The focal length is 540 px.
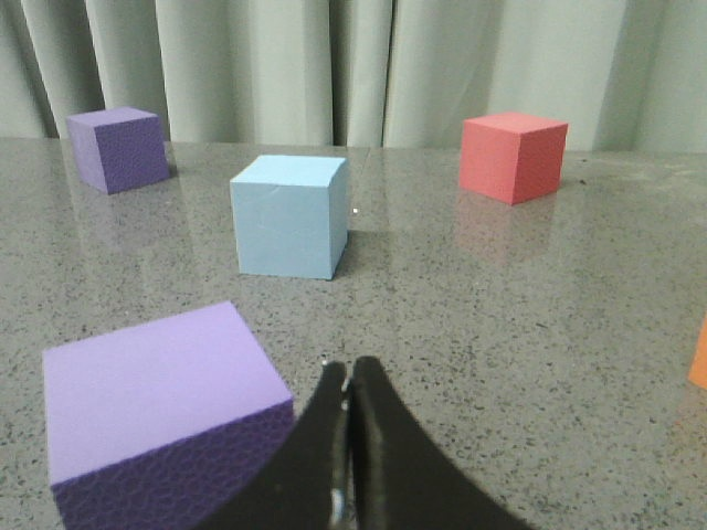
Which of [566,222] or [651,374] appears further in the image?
[566,222]

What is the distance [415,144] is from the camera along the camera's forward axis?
62.4 centimetres

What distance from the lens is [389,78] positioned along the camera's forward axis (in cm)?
59.9

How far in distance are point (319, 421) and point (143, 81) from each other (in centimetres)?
66.8

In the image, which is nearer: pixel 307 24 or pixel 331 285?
pixel 331 285

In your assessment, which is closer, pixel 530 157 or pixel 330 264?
pixel 330 264

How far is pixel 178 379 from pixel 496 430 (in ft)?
0.432

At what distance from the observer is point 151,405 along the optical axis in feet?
0.484

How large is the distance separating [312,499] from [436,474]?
1.7 centimetres

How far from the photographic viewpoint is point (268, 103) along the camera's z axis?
2.083 feet

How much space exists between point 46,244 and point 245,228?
0.160 meters

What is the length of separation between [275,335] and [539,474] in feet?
0.466

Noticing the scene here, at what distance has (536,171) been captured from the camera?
45.1 cm

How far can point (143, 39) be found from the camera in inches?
25.49

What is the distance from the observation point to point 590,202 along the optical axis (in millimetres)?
454

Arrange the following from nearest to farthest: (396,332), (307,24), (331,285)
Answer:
(396,332) → (331,285) → (307,24)

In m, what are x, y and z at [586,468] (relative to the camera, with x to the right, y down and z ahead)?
(0.088, 0.080, 0.204)

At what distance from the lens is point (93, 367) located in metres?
0.162

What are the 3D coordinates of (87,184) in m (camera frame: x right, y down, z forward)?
(-0.242, -0.062, 0.506)

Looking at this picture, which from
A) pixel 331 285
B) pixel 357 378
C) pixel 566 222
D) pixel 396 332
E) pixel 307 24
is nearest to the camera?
pixel 357 378

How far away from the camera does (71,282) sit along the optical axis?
33.6 centimetres

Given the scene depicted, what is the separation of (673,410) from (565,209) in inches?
9.31

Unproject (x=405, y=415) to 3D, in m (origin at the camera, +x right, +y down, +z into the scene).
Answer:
(0.009, 0.027, 0.089)
